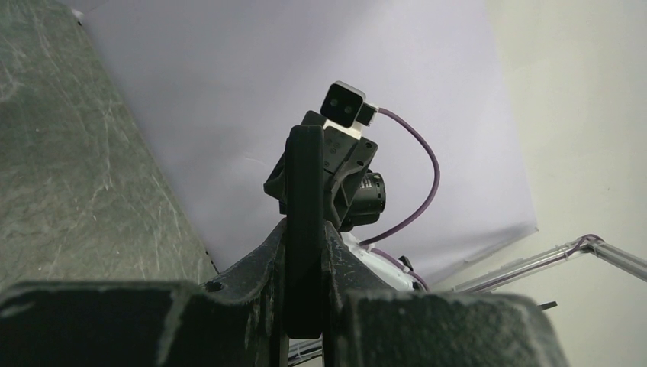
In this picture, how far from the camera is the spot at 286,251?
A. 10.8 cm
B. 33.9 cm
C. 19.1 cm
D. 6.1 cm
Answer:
A.
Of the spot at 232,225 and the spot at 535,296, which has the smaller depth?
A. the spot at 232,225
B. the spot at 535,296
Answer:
A.
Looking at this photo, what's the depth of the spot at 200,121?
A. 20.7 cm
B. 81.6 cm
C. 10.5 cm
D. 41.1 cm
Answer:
B.
